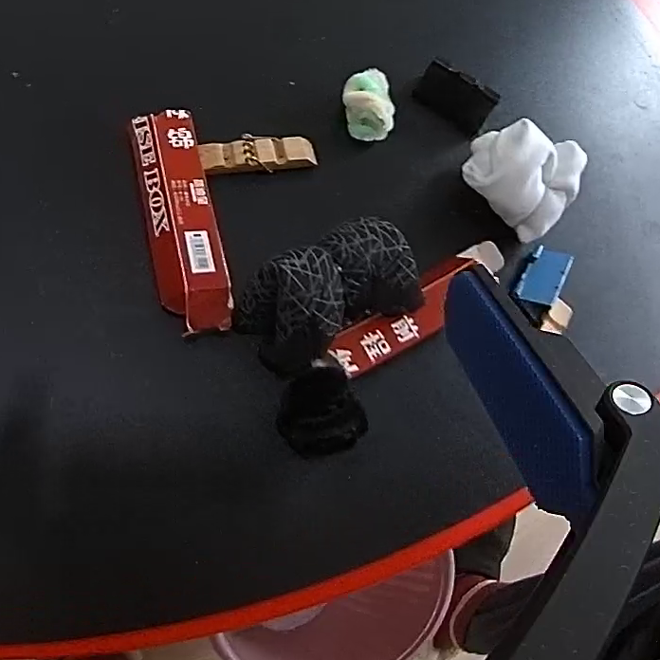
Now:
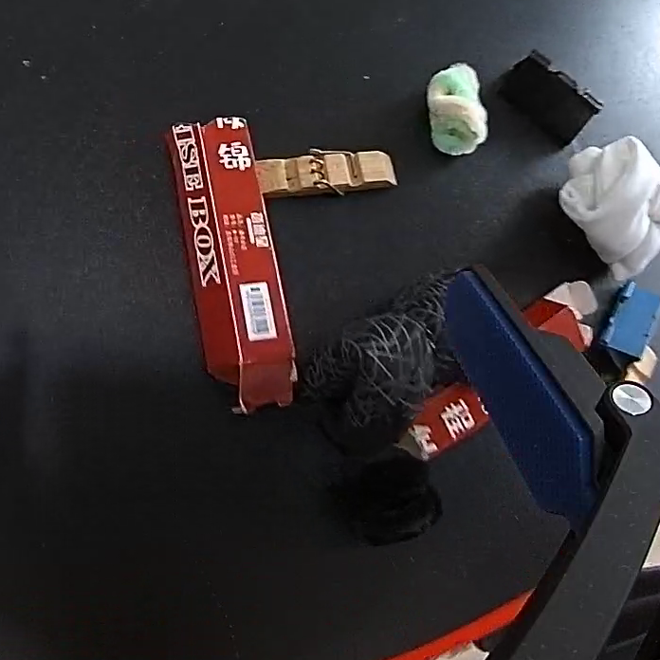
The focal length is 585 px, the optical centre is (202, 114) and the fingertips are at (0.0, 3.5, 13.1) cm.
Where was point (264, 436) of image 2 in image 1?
[209, 360]
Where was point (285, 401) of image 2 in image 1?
[225, 326]
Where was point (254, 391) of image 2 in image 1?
[198, 315]
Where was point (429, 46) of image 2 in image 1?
[348, 58]
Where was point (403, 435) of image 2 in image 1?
[325, 353]
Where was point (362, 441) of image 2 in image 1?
[290, 358]
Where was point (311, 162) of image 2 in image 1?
[243, 145]
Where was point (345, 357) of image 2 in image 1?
[267, 276]
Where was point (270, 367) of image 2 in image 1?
[211, 295]
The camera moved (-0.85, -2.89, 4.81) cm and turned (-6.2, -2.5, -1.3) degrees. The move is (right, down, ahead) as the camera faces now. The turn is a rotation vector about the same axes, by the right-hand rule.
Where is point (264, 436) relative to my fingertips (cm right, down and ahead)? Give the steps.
In image 1: (209, 360)
Lens distortion: too large to triangulate
Depth by eye ≈ 15.3 cm
Right of the camera ≈ 1.8 cm
Down from the camera ≈ 9.5 cm
Offset = (right, down, depth) − fingertips = (1.8, 9.5, 15.3) − (0.0, 3.5, 13.1) = (1.8, 6.0, 2.2) cm
Between the fingers? no
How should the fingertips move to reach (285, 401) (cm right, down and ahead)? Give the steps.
In image 1: (225, 326)
Lens distortion: too large to triangulate
Depth by eye ≈ 14.9 cm
Right of the camera ≈ 2.3 cm
Down from the camera ≈ 8.1 cm
Offset = (right, down, depth) − fingertips = (2.3, 8.1, 14.9) − (0.0, 3.5, 13.1) = (2.3, 4.6, 1.8) cm
Between the fingers? no
